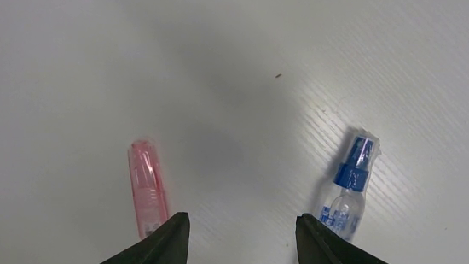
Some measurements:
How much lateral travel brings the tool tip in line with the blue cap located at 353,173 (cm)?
right: 7.9

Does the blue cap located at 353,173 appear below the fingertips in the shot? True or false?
False

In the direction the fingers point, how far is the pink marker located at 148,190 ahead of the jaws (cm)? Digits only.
8.6

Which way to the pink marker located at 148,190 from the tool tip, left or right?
left

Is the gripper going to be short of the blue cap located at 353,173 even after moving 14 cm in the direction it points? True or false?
False

